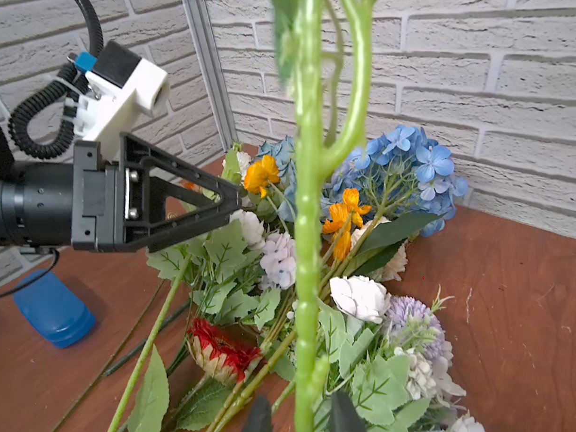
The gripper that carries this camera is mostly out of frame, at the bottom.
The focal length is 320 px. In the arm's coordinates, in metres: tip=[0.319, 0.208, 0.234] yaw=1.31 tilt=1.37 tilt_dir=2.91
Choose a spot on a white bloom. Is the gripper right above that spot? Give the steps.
White bloom: at (358, 294)
Spot straight below the gripper: (297, 411)
Offset right in the image ≈ 0.036 m
Offset up in the image ≈ 0.146 m
Image right, in the arm's axes = (cos(yaw), sin(yaw)) = (cos(1.31), sin(1.31)) = (0.258, 0.966)
Image up, in the arm's axes = (-sin(yaw), cos(yaw)) = (-0.966, 0.258)
Move = offset right * image right + offset up * image up = 0.036 * (0.258, 0.966) + 0.146 * (-0.966, 0.258) = (-0.132, 0.072) m
Goal = tip + move = (0.319, 0.208) + (-0.132, 0.072) = (0.187, 0.280) m
Length of the move = sqrt((-0.132)^2 + 0.072^2) = 0.150 m
Lined up (within 0.02 m)? 0.150 >= 0.02, so no
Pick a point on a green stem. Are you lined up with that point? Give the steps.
Green stem: at (176, 285)
Spot straight below the gripper: (297, 411)
Offset right in the image ≈ -0.169 m
Offset up in the image ≈ 0.218 m
Image right, in the arm's axes = (cos(yaw), sin(yaw)) = (cos(1.31), sin(1.31)) = (0.258, 0.966)
Image up, in the arm's axes = (-sin(yaw), cos(yaw)) = (-0.966, 0.258)
Move = offset right * image right + offset up * image up = -0.169 * (0.258, 0.966) + 0.218 * (-0.966, 0.258) = (-0.254, -0.107) m
Goal = tip + move = (0.319, 0.208) + (-0.254, -0.107) = (0.065, 0.101) m
Length of the move = sqrt((-0.254)^2 + (-0.107)^2) = 0.276 m
Lined up (within 0.02 m)? 0.276 >= 0.02, so no
